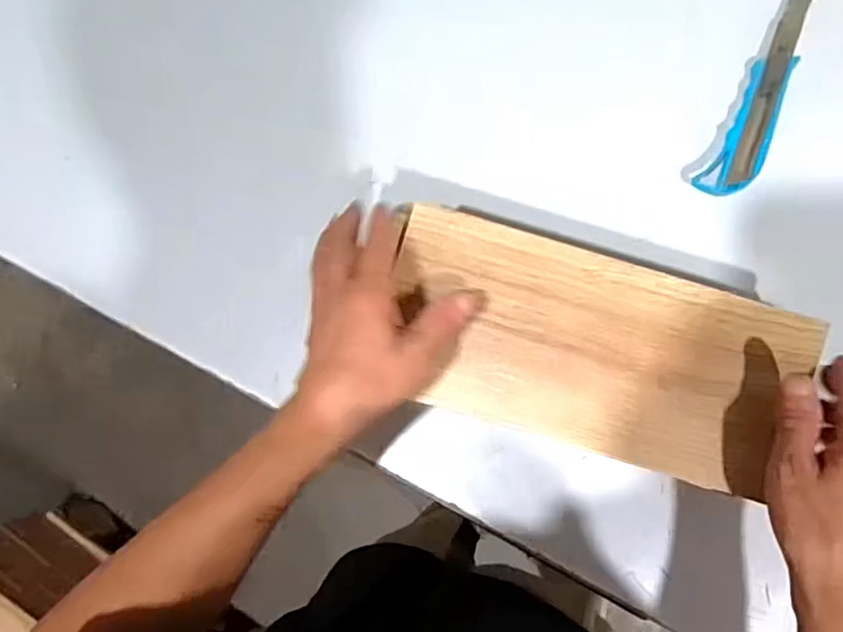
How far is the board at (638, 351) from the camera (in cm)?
44.3
